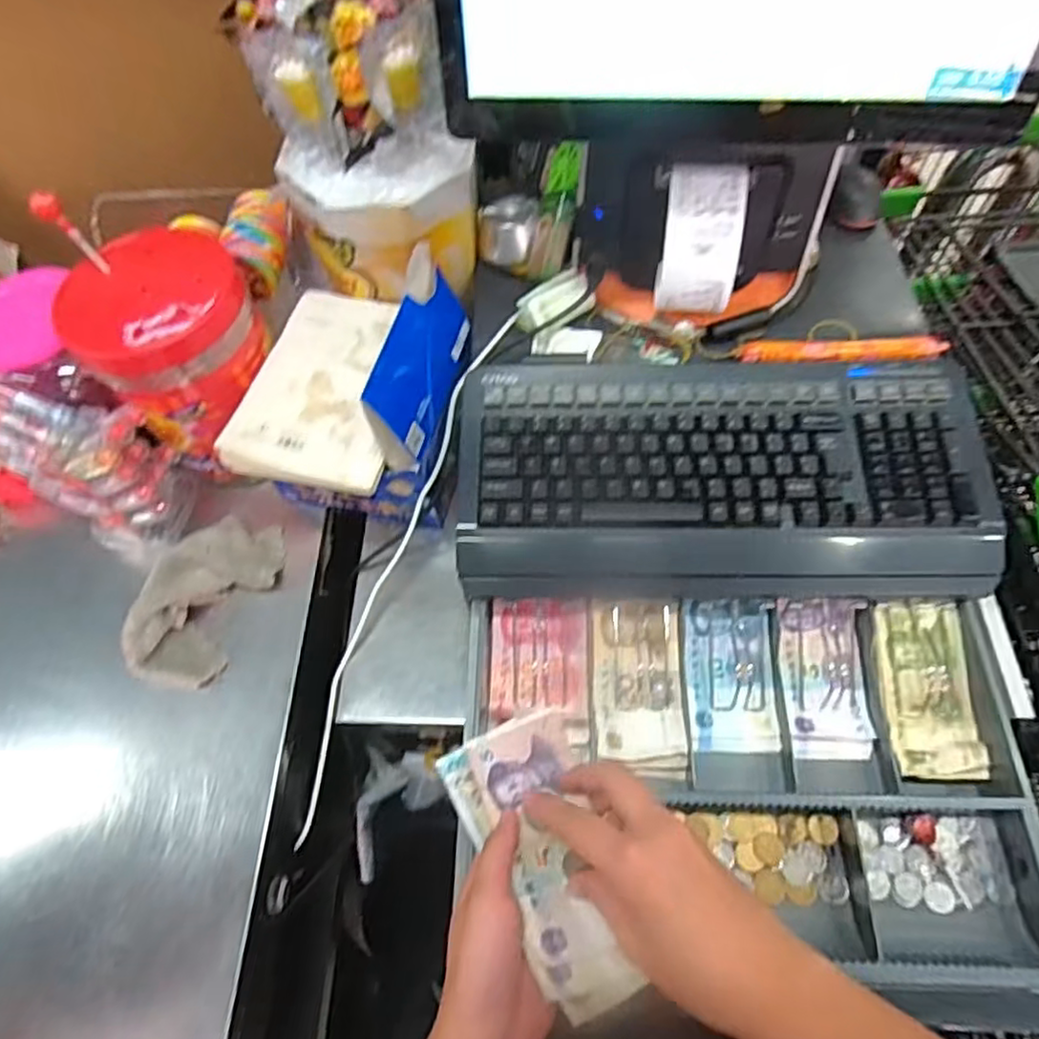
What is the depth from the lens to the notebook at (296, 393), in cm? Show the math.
Edges: (329, 291), (294, 484)
Physical size across the line of sight ≈ 17.5 cm
Apparent size = √((329 − 294)² + (484 − 291)²) = 196 px
Focal length ≈ 660 px
Depth = focal length × physical size ÷ apparent size = 660 × 17.5 ÷ 196 = 58.9 cm
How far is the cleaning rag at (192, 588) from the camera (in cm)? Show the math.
Edges: (247, 525), (147, 681)
Physical size across the line of sight ≈ 17.2 cm
Apparent size = √((247 − 147)² + (681 − 525)²) = 185 px
Depth = focal length × physical size ÷ apparent size = 660 × 17.2 ÷ 185 = 61.4 cm
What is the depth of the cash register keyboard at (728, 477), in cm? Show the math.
Edges: (456, 477), (993, 477)
Physical size across the line of sight ≈ 43.2 cm
Apparent size = 993 − 456 = 537 px
Depth = focal length × physical size ÷ apparent size = 660 × 43.2 ÷ 537 = 53.1 cm
